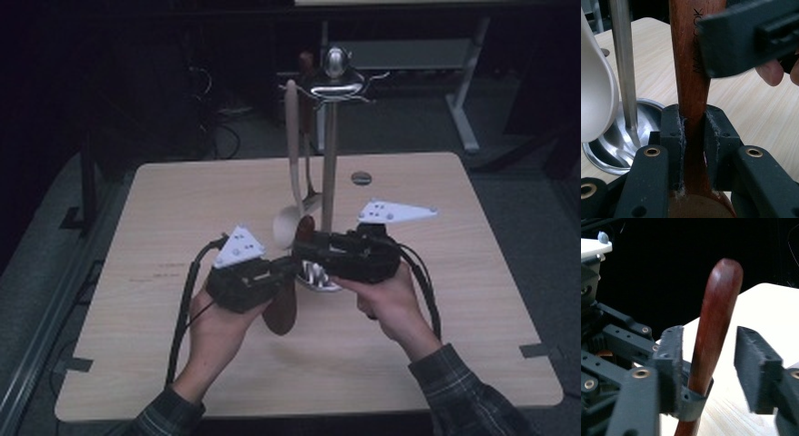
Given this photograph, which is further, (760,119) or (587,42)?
(760,119)

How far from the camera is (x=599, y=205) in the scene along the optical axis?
4.9cm

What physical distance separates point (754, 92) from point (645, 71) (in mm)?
231

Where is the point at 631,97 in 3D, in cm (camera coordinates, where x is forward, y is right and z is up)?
(24.7, -7.5, 1.5)

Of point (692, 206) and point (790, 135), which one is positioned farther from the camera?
point (790, 135)

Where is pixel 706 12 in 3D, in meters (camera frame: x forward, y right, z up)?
(0.082, 0.007, 0.040)

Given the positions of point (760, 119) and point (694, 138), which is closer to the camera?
point (694, 138)

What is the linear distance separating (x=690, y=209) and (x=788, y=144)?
28.2cm

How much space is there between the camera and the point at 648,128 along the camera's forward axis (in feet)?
0.985

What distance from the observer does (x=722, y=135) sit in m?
0.075

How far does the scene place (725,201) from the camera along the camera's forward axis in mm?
97

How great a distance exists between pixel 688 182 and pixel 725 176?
2.4 centimetres

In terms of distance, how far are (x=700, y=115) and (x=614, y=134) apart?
0.229 m

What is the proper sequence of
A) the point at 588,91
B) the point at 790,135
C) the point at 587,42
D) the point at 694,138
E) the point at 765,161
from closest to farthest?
the point at 765,161
the point at 694,138
the point at 587,42
the point at 588,91
the point at 790,135

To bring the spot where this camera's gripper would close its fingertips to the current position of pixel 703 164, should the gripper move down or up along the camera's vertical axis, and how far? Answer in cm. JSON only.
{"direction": "down", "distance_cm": 1.9}

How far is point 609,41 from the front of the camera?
49.0 centimetres

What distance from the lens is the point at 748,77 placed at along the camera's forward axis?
446mm

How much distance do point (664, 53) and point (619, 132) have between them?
0.261m

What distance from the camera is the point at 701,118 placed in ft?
0.302

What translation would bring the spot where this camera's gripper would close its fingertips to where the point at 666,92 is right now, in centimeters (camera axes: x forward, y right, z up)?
(26.4, -4.7, 3.8)

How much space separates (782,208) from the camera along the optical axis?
0.158ft

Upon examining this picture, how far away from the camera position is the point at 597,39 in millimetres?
491

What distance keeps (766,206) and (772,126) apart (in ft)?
1.070

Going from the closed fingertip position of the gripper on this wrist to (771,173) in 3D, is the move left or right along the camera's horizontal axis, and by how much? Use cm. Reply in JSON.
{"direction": "right", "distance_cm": 2.4}

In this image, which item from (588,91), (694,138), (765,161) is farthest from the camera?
(588,91)

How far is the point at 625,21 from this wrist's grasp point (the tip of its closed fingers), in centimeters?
12.6

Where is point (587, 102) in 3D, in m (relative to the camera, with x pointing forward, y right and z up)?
(0.170, -0.092, 0.006)
